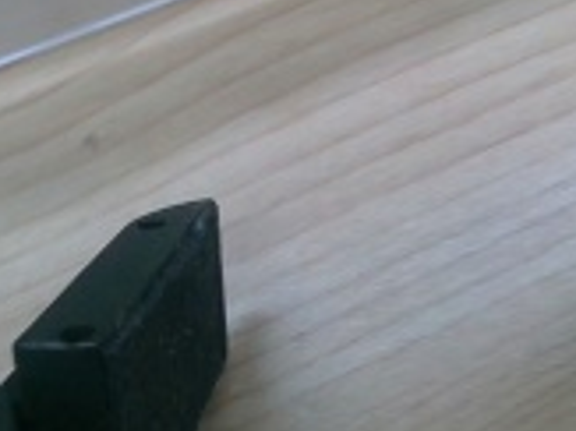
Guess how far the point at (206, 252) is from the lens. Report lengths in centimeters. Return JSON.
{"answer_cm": 10.0}

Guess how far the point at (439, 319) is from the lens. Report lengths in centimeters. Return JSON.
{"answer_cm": 14.8}

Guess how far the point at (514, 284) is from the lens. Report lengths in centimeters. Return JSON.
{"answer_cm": 14.9}

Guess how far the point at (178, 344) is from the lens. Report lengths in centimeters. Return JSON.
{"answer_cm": 9.0}

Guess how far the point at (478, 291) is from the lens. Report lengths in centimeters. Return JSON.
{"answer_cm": 14.9}

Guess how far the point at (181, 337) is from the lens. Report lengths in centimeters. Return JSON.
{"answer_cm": 9.0}

